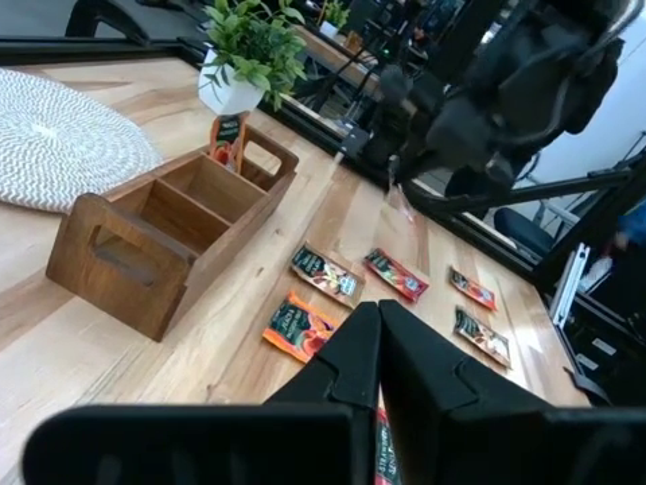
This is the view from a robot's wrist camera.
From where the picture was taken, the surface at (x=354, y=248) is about 509 mm away.
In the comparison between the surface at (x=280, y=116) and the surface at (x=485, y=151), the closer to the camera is the surface at (x=485, y=151).
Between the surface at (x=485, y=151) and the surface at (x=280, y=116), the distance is 430 mm.
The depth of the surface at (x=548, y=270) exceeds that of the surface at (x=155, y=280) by 509 mm.
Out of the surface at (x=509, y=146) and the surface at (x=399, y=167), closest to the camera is the surface at (x=509, y=146).
